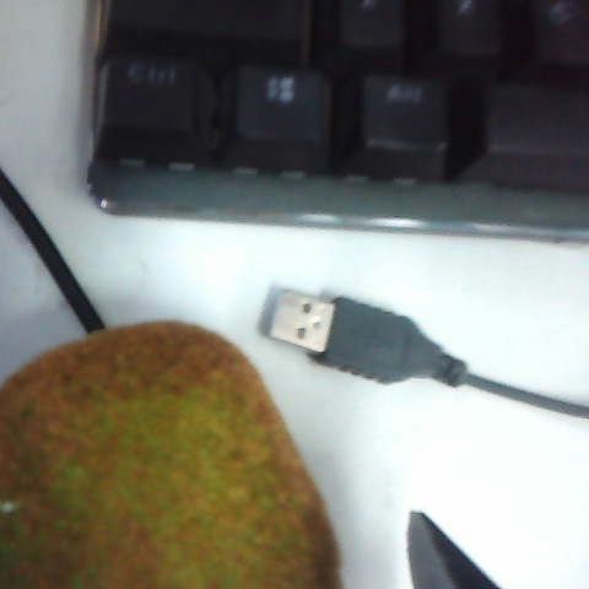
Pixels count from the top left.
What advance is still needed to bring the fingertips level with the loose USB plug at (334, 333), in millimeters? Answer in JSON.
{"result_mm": 40}

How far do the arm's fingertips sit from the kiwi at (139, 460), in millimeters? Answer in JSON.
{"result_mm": 23}

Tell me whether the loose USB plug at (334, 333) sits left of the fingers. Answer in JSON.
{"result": false}

